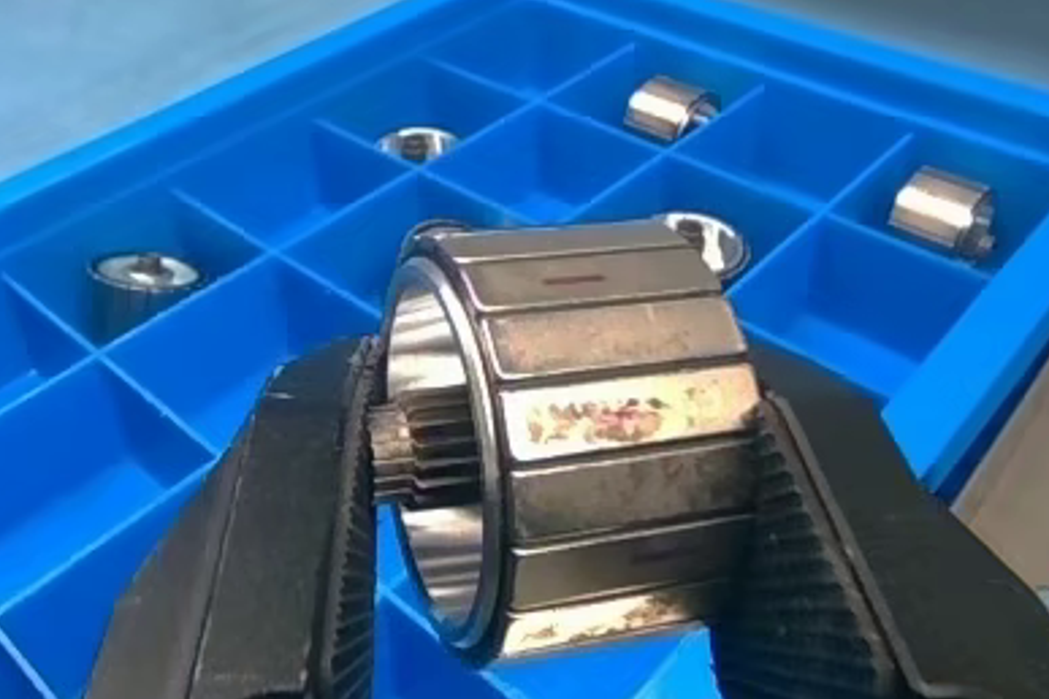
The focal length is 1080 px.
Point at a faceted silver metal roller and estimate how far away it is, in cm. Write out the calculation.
Position in the image: (565, 415)
Endpoints: (557, 232), (572, 643)
Apparent size = √((572 - 557)² + (643 - 232)²) = 411 px
Actual size ≈ 3.2 cm
Depth = focal length · actual size / apparent size = 1080 · 3.2 / 411 = 8.4 cm
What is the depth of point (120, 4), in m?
0.552
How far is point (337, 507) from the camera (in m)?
0.070
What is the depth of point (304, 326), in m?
0.296
